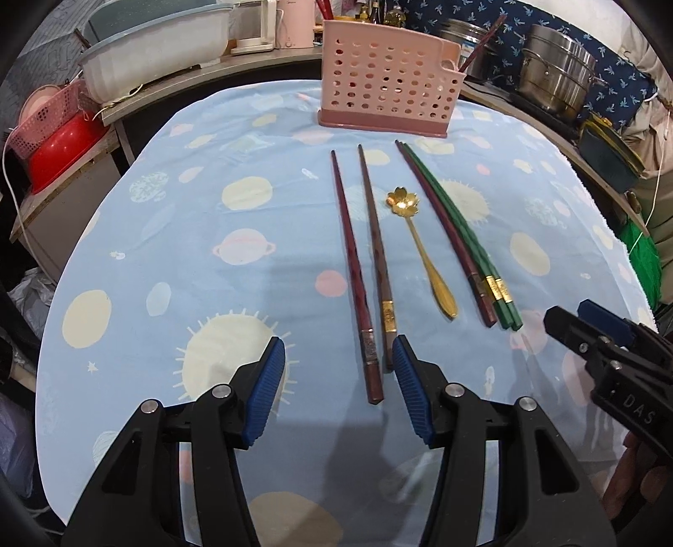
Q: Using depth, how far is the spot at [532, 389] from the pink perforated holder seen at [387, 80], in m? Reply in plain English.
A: The segment joining the spot at [532, 389] and the pink perforated holder seen at [387, 80] has a length of 0.337 m.
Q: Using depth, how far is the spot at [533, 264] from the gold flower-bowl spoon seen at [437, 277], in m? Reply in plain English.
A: The segment joining the spot at [533, 264] and the gold flower-bowl spoon seen at [437, 277] has a length of 0.109 m.
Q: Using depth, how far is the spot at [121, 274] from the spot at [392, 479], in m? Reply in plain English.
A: The segment joining the spot at [121, 274] and the spot at [392, 479] has a length of 0.230 m.
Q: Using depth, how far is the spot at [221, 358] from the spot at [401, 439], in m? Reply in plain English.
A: The segment joining the spot at [221, 358] and the spot at [401, 439] has a length of 0.104 m.
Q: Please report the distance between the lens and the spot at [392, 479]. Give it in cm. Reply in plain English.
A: The z-distance from the camera to the spot at [392, 479] is 9.5 cm.
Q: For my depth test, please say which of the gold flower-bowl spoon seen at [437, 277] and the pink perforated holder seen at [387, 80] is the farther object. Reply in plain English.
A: Seen from the camera, of the gold flower-bowl spoon seen at [437, 277] and the pink perforated holder seen at [387, 80] the further one is the pink perforated holder.
